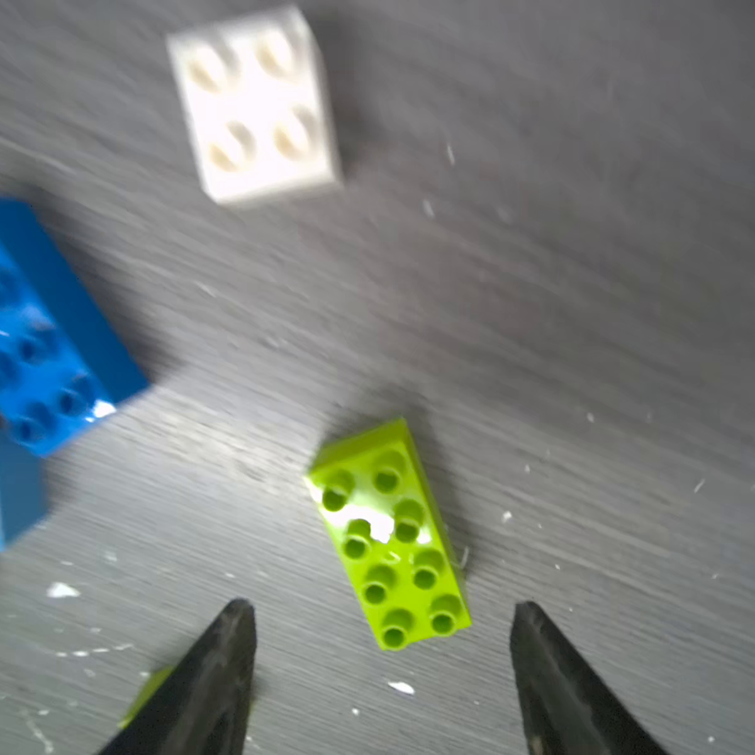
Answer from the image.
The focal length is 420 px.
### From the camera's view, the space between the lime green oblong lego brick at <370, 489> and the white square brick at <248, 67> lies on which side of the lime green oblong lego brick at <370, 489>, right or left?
Left

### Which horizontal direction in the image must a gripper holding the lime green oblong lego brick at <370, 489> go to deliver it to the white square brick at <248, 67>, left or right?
Left

